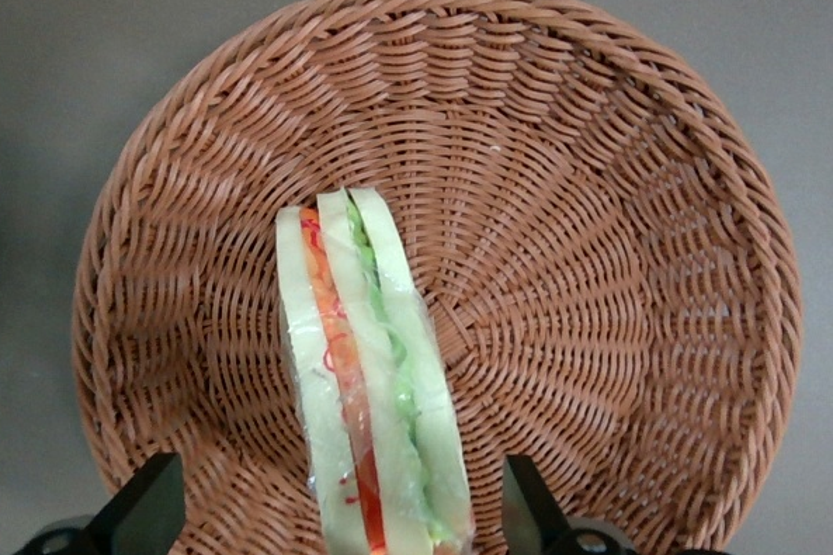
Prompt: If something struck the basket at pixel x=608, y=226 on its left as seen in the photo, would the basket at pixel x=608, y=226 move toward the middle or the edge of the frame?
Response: the edge

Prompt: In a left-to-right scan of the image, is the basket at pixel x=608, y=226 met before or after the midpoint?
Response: after

